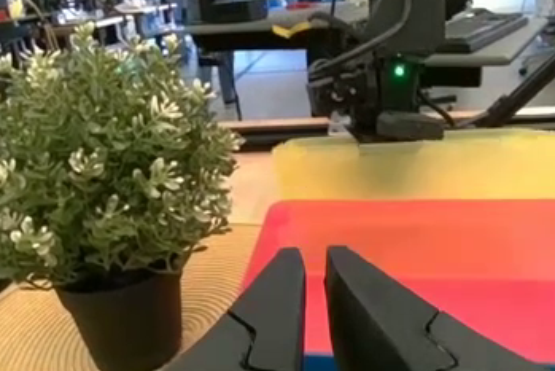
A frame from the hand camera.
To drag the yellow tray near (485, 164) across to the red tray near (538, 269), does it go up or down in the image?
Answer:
down
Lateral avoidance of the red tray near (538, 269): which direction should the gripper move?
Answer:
left
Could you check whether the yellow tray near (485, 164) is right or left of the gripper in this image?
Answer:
right
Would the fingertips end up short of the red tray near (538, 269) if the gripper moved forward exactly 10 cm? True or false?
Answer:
True.
